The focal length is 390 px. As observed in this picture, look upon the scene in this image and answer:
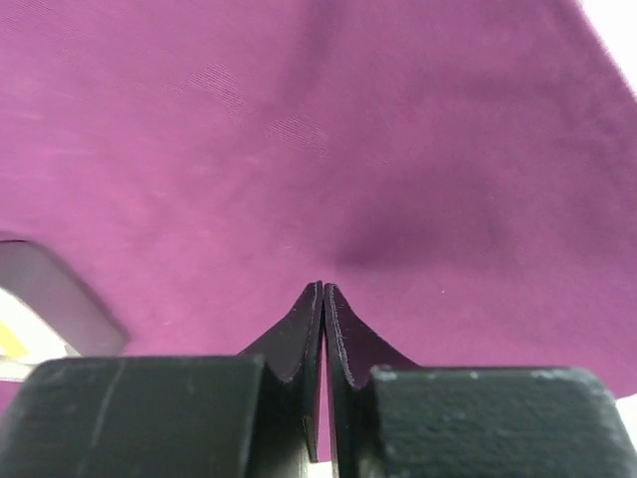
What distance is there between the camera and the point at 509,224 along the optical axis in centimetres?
13.1

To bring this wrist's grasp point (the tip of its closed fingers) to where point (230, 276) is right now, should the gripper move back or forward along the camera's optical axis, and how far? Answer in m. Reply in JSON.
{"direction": "forward", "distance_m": 0.029}

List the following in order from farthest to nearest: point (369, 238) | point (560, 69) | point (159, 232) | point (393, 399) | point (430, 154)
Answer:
1. point (159, 232)
2. point (369, 238)
3. point (430, 154)
4. point (560, 69)
5. point (393, 399)

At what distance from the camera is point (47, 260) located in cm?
20.0

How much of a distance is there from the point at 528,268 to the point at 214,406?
0.14m

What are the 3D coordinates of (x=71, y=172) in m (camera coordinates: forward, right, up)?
(0.159, -0.105, 0.030)

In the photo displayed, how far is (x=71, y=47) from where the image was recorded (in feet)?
0.41

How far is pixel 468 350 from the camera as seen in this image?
0.18 metres

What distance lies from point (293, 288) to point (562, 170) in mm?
112

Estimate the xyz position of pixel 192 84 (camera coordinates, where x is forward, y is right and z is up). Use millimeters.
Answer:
(123, -42, 51)

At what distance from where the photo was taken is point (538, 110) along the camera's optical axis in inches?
4.20

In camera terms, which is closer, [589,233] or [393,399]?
[393,399]

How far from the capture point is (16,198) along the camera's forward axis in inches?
6.97

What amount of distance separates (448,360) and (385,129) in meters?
0.12

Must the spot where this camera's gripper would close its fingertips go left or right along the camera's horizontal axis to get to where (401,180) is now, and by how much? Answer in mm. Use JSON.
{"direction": "right", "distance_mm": 26}

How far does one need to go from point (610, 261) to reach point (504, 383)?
0.424 feet

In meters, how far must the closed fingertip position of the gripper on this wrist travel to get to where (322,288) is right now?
0.01

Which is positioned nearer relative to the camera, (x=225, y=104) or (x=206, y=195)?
(x=225, y=104)

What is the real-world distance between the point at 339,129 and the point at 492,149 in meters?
0.05

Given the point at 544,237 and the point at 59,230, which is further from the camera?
the point at 59,230

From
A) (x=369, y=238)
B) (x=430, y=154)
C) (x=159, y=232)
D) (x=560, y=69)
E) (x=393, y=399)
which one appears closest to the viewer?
(x=393, y=399)

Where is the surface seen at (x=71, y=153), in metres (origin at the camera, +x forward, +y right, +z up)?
(0.152, -0.100, 0.036)

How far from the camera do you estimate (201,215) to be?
15.8 centimetres

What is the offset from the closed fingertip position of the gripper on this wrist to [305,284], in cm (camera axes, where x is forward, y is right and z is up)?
(2.2, -0.8, 0.1)

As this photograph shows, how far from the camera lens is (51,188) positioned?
6.60 inches

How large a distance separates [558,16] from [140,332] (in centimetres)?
23.9

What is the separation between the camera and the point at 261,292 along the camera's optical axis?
0.18 m
